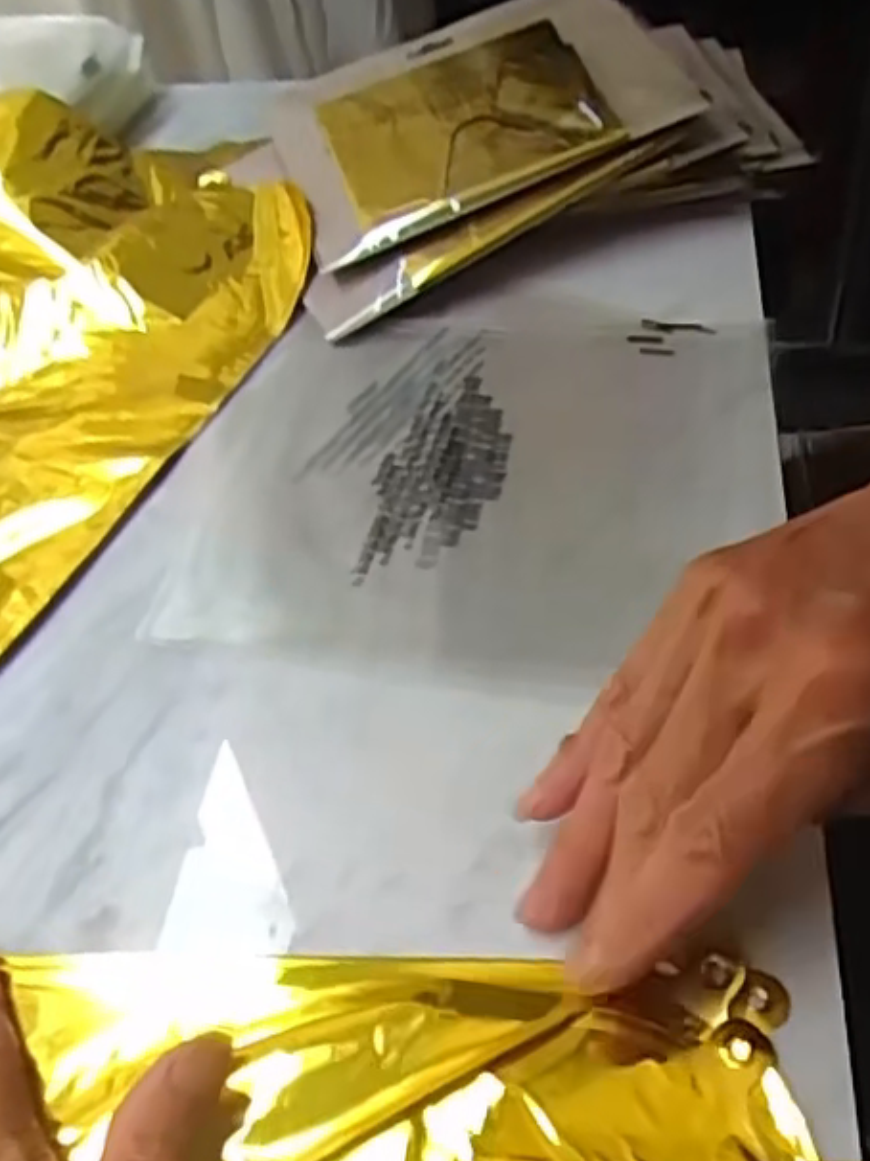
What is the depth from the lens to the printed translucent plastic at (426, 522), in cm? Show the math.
Edges: (193, 510), (783, 510)
Real size across the line of sight ≈ 23.2 cm
Size in pixels = 783 − 193 = 590 px
Focal length ≈ 1110 px
Depth = focal length × real size / size in pixels = 1110 × 23.2 / 590 = 43.6 cm
